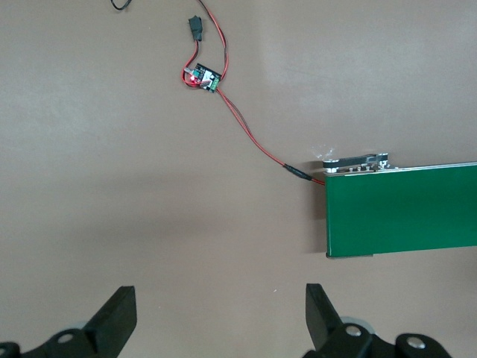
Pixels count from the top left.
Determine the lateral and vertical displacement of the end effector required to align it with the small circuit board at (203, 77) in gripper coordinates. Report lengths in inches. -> You'd move 2.2 inches to the left and 8.6 inches up.
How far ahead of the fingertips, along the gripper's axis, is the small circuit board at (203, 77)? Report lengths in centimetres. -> 37.2 centimetres ahead.
